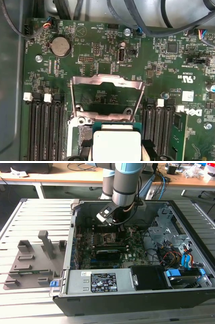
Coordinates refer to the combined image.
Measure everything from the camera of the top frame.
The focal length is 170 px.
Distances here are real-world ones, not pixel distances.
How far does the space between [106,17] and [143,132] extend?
0.458 ft

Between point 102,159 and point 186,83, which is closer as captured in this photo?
point 102,159

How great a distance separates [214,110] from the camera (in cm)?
18.8

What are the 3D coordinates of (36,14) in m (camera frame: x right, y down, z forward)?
(-0.083, -0.078, 0.193)

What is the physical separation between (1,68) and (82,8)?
0.363 ft

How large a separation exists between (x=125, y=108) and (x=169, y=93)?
0.054 meters

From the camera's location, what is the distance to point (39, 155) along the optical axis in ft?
0.600

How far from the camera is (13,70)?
0.547 feet

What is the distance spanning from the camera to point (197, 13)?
19.9 cm

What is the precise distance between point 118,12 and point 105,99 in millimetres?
104

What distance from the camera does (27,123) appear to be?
182 mm

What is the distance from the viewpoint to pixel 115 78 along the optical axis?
18.3 centimetres

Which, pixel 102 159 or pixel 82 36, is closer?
pixel 102 159

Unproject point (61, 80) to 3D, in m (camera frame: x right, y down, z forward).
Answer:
(-0.051, 0.001, 0.183)

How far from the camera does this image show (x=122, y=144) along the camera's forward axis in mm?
141

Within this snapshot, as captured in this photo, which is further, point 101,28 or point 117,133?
point 101,28

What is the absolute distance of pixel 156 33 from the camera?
17.1 cm

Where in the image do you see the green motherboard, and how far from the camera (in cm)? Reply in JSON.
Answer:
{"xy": [100, 52], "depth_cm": 18.4}
